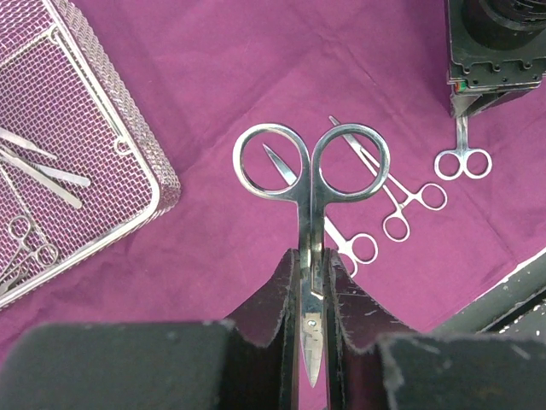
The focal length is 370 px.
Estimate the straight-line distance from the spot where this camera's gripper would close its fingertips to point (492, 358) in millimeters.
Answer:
118

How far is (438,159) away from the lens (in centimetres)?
33.9

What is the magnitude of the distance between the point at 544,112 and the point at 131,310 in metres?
0.467

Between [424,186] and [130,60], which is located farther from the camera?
[130,60]

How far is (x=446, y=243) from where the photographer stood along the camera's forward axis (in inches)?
13.64

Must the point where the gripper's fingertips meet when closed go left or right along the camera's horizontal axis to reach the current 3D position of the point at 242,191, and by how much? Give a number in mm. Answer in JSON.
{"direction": "left", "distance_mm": 46}

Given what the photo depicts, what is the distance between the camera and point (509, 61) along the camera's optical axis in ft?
0.771

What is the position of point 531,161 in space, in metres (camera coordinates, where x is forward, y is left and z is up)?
(0.322, -0.245, 0.042)

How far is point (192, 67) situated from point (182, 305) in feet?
0.819

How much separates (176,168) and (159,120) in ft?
0.170

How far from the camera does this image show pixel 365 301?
0.091 meters

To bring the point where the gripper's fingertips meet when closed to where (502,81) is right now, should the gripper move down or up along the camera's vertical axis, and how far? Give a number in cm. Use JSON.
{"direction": "up", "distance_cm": 10.6}

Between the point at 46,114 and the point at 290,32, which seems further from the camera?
the point at 46,114

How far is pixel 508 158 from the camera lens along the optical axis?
1.072 ft

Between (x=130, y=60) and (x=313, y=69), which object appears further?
(x=130, y=60)

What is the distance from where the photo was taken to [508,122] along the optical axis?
1.062ft

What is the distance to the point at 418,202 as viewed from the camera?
0.348m

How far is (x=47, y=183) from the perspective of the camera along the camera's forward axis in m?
0.413

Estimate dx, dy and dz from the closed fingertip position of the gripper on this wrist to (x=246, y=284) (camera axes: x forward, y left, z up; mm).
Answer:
(246, 43, -65)

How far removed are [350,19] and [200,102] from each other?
6.64 inches

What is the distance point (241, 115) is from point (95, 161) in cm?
16.4

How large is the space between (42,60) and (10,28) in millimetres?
47

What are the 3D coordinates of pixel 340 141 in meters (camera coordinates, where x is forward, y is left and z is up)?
(0.358, -0.067, 0.063)

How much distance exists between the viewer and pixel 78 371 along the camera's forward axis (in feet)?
0.109
